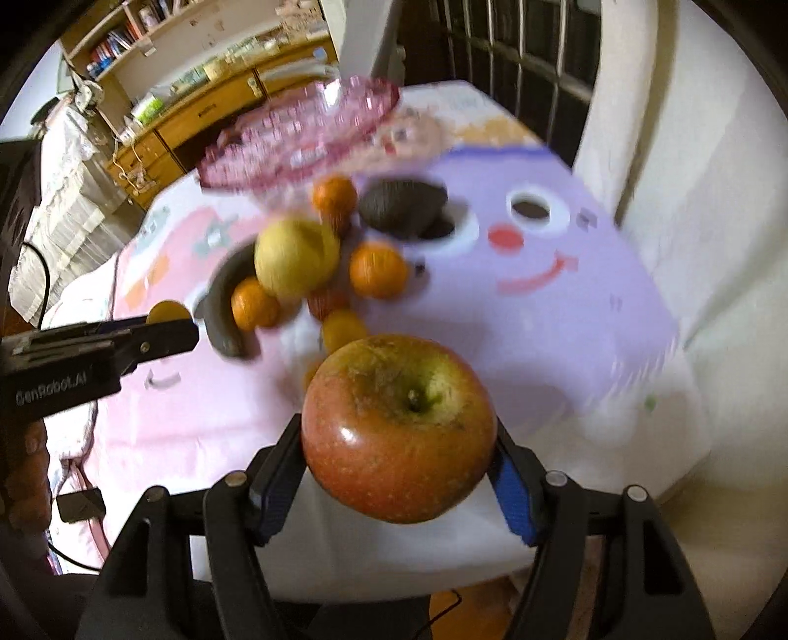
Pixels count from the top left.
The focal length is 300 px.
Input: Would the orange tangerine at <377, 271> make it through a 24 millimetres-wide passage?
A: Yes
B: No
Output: B
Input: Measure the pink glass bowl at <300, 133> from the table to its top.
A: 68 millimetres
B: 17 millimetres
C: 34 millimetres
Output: A
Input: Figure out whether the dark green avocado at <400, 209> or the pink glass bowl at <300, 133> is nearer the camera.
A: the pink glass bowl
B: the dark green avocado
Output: B
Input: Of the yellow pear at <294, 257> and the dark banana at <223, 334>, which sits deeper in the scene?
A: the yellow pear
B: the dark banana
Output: B
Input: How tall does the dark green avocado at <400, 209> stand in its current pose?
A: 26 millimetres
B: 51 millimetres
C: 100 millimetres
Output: B
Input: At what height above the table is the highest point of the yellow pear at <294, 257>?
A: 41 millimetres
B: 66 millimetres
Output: B
